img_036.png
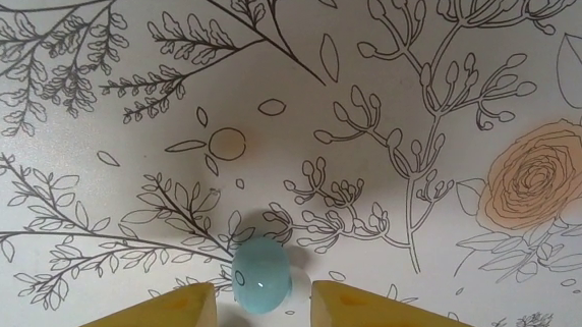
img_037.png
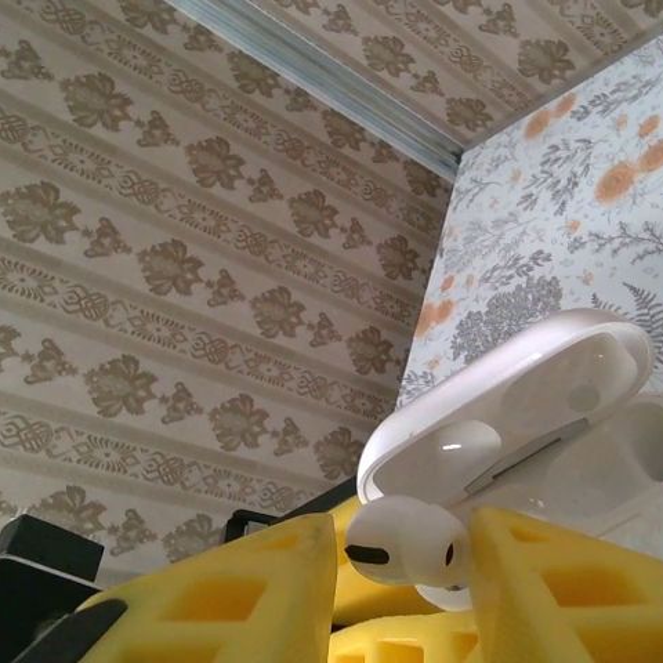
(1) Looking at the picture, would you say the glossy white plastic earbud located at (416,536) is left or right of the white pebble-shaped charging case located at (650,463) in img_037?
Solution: left
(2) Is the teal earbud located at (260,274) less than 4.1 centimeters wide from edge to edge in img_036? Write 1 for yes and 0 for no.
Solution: 1
